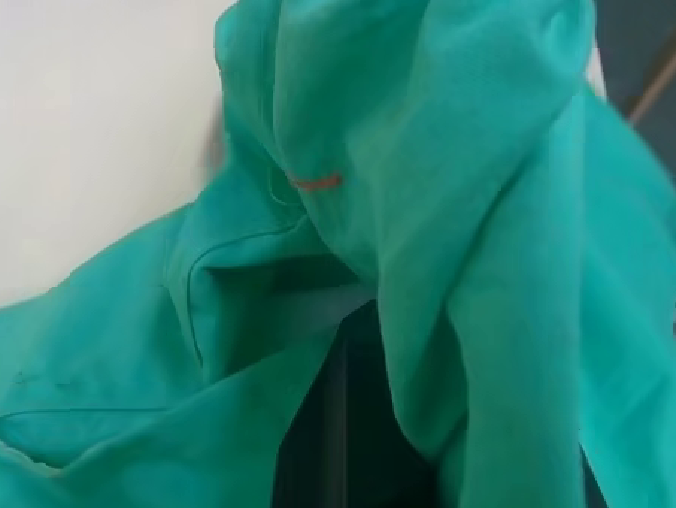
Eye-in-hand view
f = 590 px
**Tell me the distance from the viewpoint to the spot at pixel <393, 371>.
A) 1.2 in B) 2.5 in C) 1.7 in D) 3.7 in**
B) 2.5 in

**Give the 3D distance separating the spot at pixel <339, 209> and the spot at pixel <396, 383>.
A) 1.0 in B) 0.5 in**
A) 1.0 in

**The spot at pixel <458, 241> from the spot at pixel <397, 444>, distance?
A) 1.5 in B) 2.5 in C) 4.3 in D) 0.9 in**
D) 0.9 in

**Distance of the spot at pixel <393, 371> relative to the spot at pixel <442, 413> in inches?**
0.3 in

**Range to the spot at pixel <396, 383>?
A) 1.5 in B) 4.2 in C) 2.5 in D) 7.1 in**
C) 2.5 in

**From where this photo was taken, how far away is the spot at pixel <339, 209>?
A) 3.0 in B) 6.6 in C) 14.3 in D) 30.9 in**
A) 3.0 in

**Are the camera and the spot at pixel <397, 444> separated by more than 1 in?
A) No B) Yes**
B) Yes

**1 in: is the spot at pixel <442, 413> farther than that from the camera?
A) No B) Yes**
B) Yes

